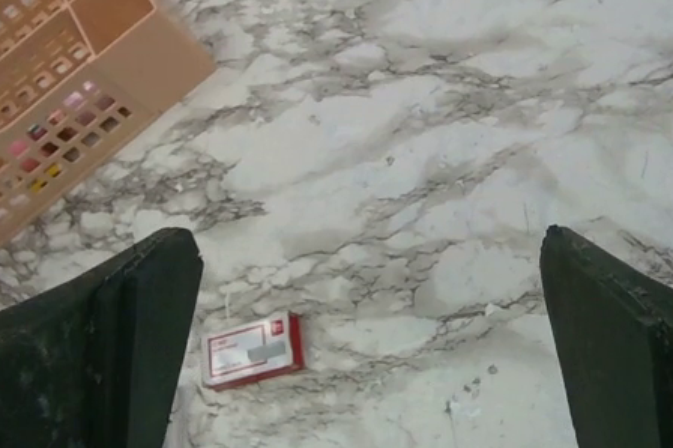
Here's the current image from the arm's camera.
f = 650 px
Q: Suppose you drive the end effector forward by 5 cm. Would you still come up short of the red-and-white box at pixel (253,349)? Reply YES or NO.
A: YES
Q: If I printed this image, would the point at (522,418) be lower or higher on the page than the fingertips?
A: lower
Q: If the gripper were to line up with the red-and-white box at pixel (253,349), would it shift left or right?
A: left
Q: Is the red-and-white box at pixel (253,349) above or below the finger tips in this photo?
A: below
